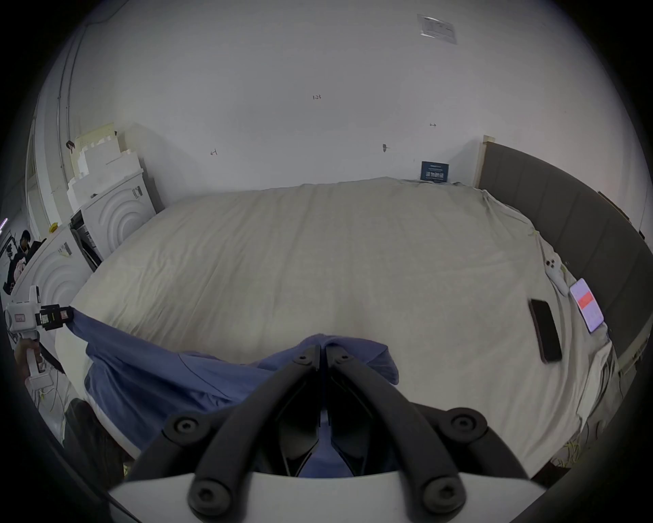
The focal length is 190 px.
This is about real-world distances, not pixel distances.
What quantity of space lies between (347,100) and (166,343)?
1.143 metres

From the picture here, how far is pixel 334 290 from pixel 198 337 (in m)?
0.280

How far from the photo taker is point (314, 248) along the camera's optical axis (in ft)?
1.583

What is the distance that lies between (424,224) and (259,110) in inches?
38.05

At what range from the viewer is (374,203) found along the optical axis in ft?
2.215

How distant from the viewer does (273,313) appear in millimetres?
336

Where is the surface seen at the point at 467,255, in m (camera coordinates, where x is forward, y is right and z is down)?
(0.412, 0.360, -0.016)

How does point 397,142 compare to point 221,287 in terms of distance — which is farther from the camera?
point 397,142

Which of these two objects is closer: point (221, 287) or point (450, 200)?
point (221, 287)

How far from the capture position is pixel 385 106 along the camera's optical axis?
737 mm

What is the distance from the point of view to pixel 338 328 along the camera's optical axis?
0.308 meters

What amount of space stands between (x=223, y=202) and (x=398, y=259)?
2.853 ft

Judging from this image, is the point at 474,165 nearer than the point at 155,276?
No

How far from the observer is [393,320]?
12.21 inches

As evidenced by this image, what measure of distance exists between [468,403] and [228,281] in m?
0.513

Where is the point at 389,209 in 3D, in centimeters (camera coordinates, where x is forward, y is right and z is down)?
(62.8, 21.5, -18.2)

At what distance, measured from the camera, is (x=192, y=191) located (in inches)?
41.61

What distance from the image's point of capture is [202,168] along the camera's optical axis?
0.967 m

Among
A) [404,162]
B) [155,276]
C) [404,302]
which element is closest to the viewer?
[404,302]

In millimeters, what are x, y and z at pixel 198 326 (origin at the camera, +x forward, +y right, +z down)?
(314, -252, 125)

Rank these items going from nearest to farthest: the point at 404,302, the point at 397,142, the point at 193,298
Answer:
the point at 404,302, the point at 193,298, the point at 397,142

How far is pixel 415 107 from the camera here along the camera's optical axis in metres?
0.714

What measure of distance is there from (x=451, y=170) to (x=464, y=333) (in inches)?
40.82
